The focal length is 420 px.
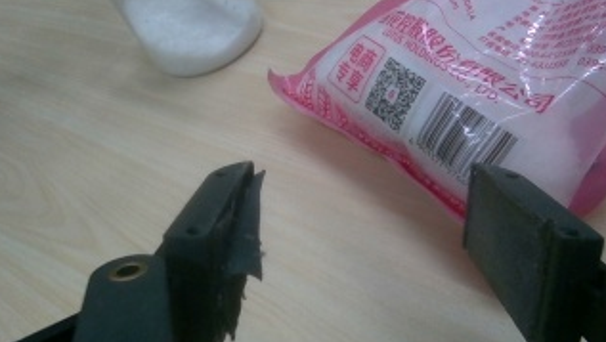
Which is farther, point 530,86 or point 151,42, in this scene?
point 151,42

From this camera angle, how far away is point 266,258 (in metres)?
0.173

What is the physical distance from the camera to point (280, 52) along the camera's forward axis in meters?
0.258

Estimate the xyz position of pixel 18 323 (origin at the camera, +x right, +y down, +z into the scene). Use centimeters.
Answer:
(-12.6, 6.8, 19.0)

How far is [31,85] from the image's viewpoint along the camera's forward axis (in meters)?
0.325

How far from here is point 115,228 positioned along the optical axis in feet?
0.683

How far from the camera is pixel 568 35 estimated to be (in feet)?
0.424

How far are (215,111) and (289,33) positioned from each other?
7.4 cm

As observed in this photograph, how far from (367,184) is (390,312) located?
5.6 centimetres

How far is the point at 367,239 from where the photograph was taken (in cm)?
16.4

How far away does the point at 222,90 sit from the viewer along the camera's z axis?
25.1 cm

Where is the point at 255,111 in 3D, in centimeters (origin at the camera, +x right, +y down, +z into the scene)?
(-2.6, -3.3, 23.0)

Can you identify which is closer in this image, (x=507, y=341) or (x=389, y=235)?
(x=507, y=341)

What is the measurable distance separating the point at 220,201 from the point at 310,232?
3.82 inches

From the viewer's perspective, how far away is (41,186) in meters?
0.245

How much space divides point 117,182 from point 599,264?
220 millimetres

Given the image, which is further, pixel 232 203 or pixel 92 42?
pixel 92 42

